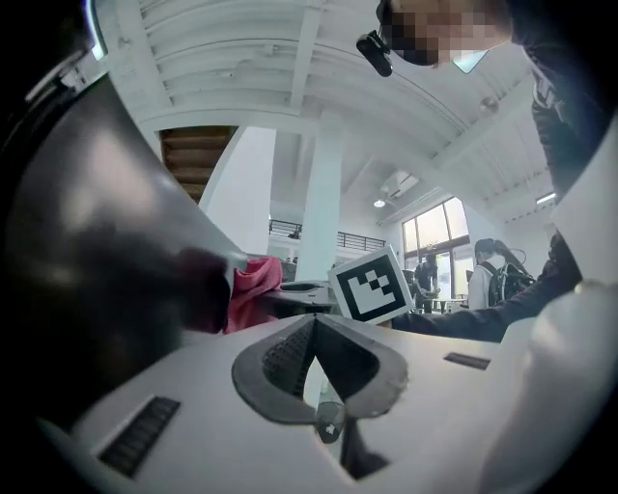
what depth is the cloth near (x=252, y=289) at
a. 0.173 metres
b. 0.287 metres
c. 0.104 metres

a.

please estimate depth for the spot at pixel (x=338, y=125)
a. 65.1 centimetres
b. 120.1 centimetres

b.

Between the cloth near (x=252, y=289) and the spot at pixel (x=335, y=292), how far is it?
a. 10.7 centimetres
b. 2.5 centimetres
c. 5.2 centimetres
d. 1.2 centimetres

a.

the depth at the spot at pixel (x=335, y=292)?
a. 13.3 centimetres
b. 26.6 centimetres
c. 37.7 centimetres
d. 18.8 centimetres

a.

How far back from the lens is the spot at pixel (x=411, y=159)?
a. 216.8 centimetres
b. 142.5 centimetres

b.

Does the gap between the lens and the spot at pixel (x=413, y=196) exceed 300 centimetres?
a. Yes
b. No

a.

